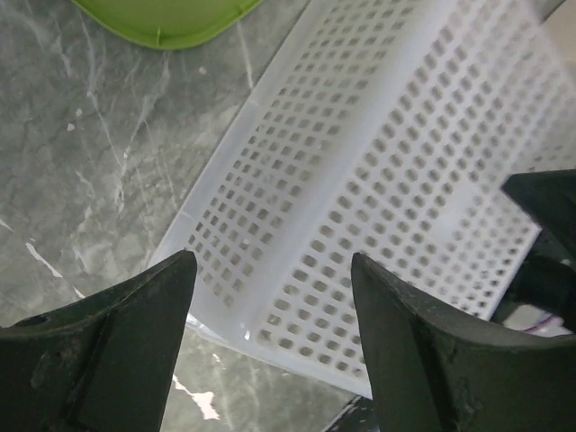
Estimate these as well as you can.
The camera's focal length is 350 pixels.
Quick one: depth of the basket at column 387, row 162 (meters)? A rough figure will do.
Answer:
0.20 m
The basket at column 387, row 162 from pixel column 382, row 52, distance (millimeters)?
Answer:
63 mm
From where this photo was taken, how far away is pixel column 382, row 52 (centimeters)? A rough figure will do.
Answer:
20 cm
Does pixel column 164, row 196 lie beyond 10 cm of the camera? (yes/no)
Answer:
yes
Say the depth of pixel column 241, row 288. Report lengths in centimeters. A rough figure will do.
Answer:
19 cm
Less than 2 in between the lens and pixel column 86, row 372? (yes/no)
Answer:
no
